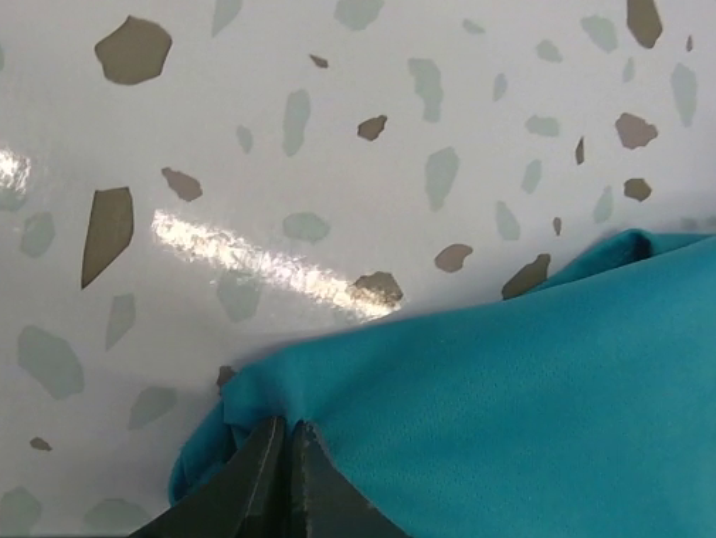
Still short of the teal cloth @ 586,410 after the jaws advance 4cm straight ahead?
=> no
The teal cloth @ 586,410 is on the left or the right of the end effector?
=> right
